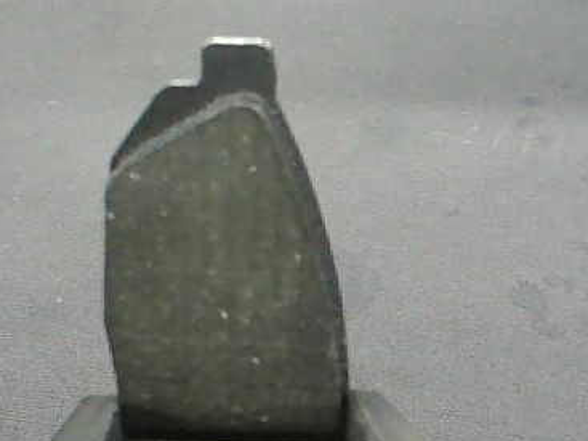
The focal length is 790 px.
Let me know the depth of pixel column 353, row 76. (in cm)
66.6 centimetres

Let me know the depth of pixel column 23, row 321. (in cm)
45.5 centimetres

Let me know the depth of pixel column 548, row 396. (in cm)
40.4 centimetres

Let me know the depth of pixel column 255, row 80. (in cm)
10.9 centimetres

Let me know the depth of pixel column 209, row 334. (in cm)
11.0 centimetres

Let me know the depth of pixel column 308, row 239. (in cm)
10.9 centimetres

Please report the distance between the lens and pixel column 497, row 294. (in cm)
46.1 centimetres

